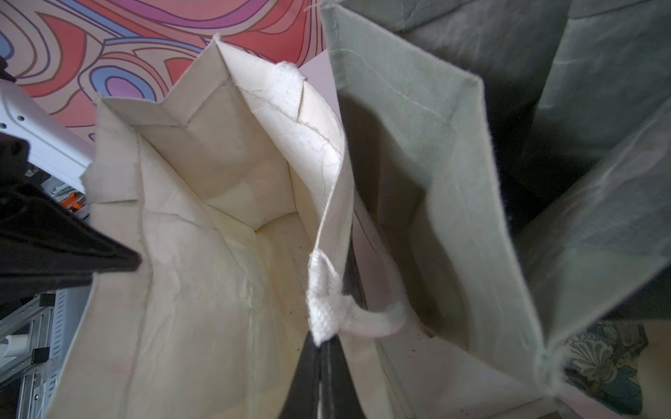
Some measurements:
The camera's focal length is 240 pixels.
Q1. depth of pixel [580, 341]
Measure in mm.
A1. 253 mm.

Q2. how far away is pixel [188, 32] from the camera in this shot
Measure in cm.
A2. 48.5 cm.

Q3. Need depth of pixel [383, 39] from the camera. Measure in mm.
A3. 123 mm.

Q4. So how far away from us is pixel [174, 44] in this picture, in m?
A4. 0.490 m.

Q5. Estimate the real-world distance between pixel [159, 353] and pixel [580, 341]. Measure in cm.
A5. 39.8 cm.

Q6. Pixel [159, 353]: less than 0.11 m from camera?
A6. No.

